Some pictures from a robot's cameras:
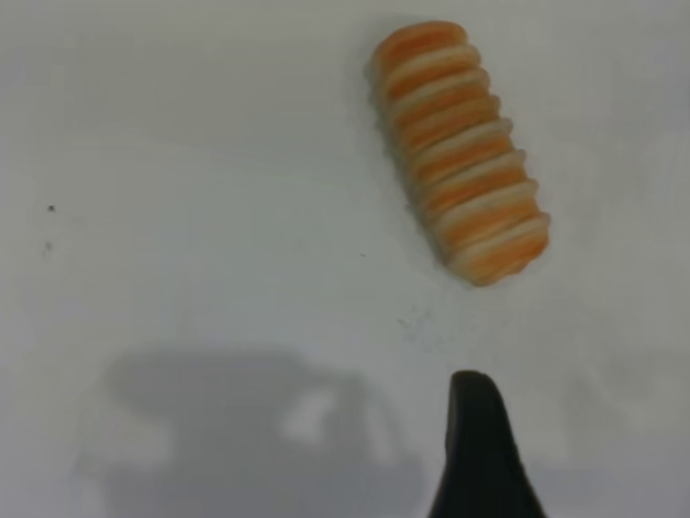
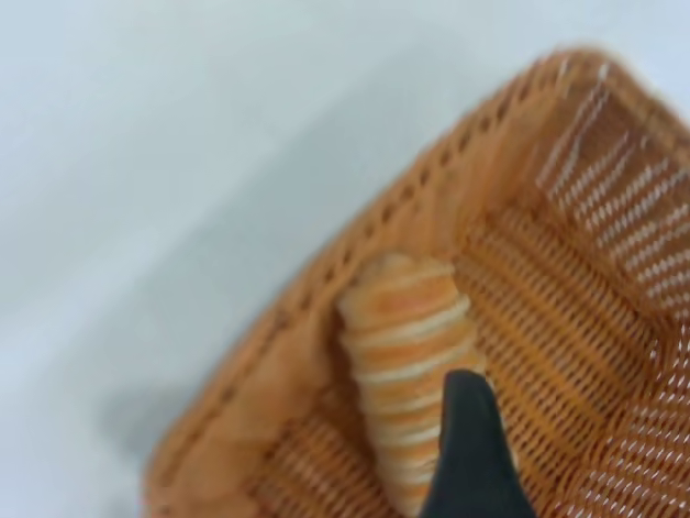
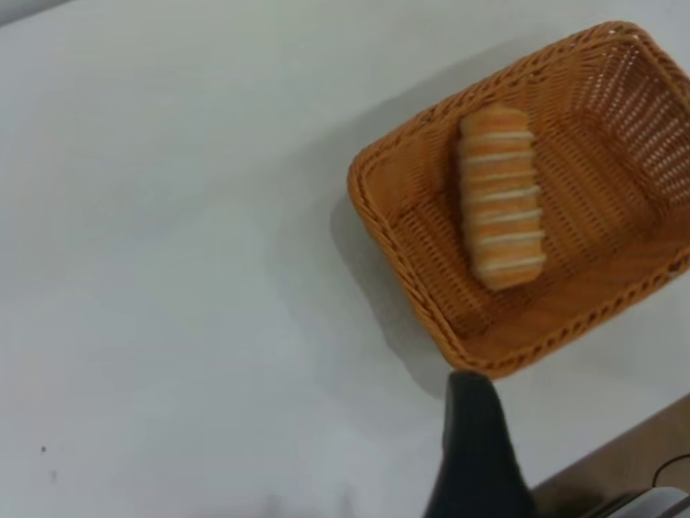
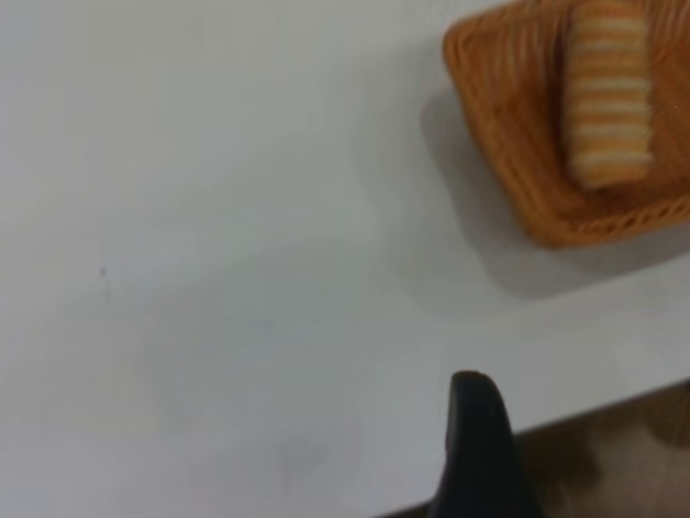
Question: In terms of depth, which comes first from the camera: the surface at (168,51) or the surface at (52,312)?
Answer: surface at (52,312)

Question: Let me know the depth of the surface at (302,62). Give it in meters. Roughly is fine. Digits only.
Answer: 0.58

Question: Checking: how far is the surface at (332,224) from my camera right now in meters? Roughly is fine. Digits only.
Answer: 0.50

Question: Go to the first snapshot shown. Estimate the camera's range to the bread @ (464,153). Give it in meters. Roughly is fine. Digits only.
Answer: 0.31

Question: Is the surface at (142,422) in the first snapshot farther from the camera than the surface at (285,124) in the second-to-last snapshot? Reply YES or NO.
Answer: NO

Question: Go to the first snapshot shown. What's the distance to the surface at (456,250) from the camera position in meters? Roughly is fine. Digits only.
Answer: 0.31

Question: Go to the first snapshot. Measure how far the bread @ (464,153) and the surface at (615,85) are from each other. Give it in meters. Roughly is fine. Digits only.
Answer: 0.13

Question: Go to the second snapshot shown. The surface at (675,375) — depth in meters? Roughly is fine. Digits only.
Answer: 0.31

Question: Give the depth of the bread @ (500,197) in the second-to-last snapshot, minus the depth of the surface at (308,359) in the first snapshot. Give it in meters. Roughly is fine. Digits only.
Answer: 0.21

